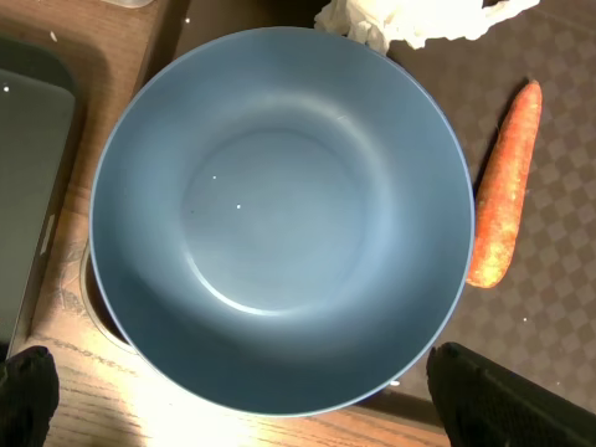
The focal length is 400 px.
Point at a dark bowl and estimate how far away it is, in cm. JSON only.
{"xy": [282, 210], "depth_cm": 25.2}
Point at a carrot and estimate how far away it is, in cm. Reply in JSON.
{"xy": [503, 186], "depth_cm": 24.4}
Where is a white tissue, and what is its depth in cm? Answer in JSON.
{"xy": [376, 22], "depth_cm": 23.4}
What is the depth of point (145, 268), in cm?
23.2
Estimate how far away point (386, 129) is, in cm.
23.5
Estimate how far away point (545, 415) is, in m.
0.062
